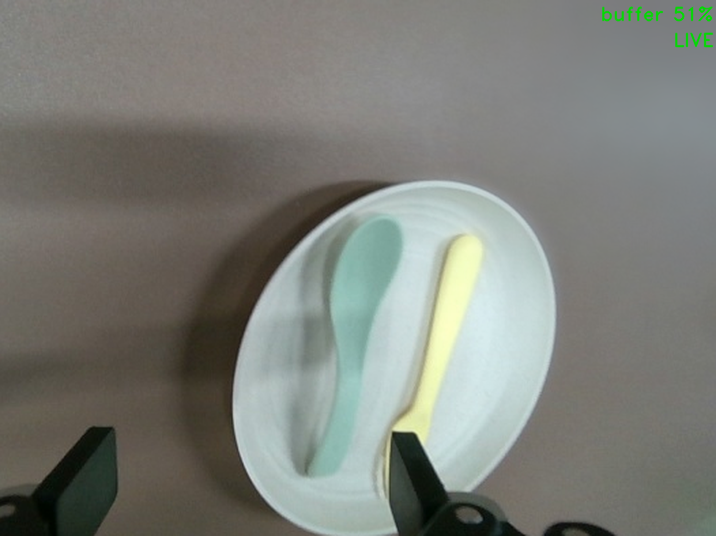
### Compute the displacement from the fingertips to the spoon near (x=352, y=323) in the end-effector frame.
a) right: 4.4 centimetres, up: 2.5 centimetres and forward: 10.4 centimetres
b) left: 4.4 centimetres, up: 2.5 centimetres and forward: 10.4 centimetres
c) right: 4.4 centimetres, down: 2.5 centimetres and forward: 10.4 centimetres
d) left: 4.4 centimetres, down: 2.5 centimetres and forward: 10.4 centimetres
a

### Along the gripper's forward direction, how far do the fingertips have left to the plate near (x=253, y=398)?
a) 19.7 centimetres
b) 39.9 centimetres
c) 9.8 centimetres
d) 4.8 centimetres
c

